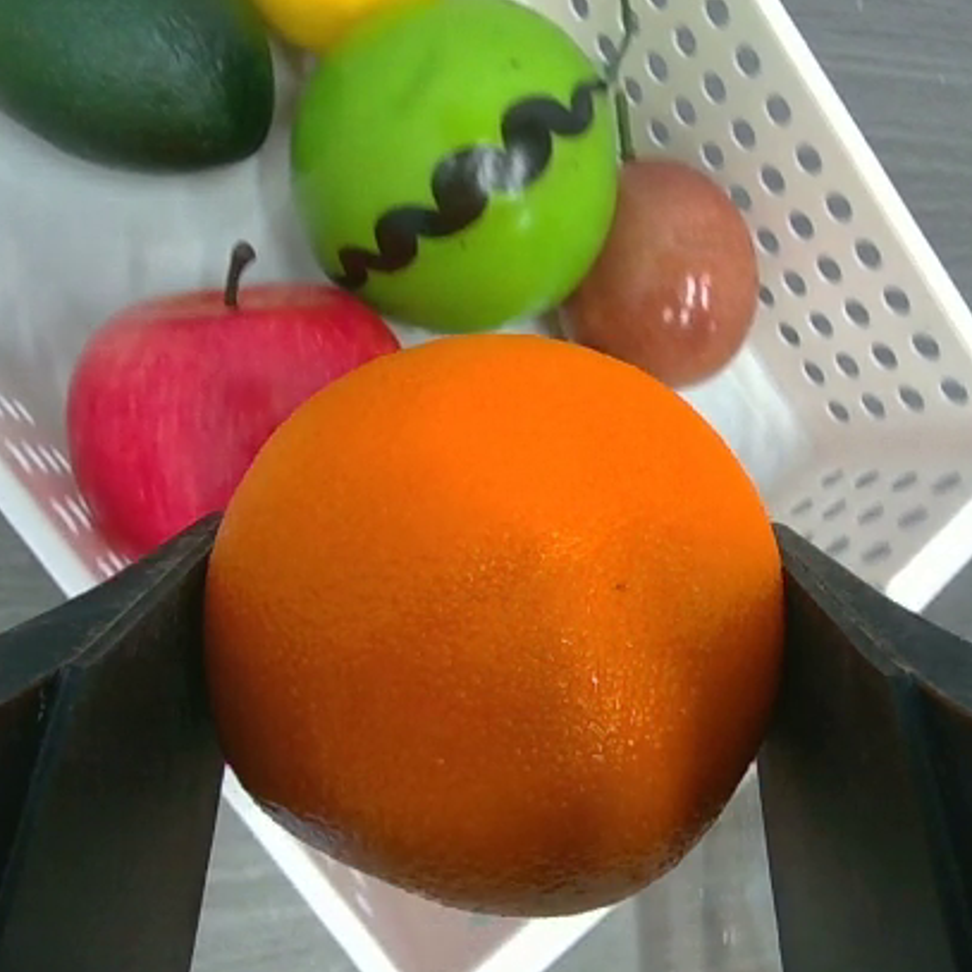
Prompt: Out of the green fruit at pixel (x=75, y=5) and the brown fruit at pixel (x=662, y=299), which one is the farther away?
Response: I'd go with the brown fruit.

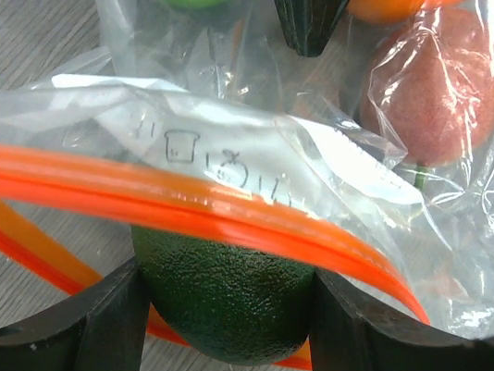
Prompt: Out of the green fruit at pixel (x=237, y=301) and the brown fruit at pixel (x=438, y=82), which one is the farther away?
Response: I'd go with the brown fruit.

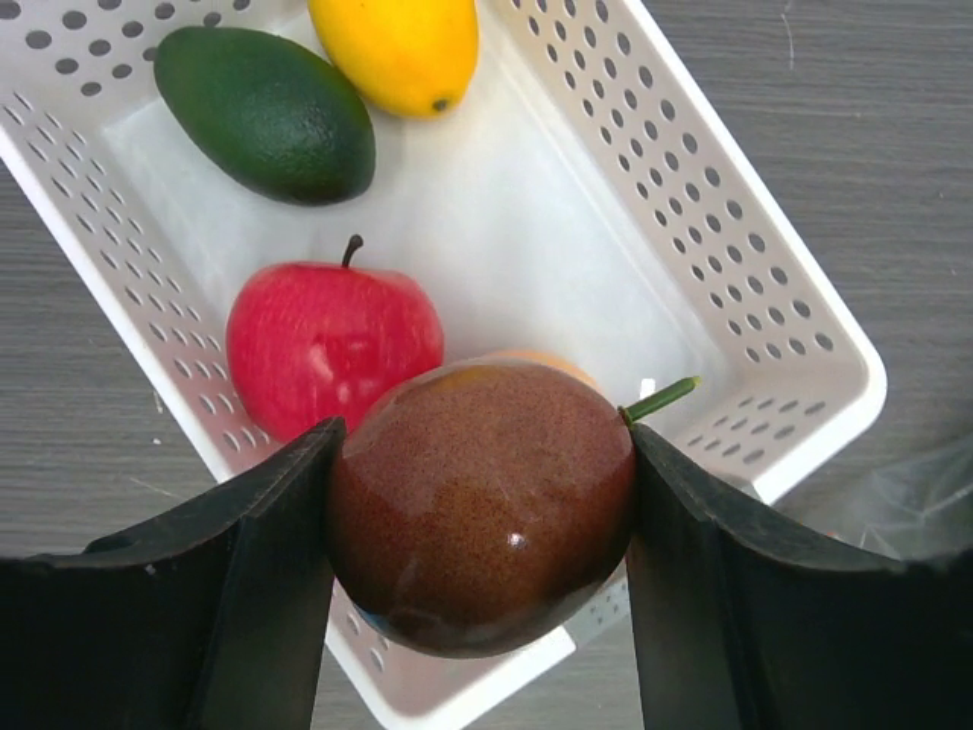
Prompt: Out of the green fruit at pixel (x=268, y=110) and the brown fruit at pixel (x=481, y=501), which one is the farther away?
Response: I'd go with the green fruit.

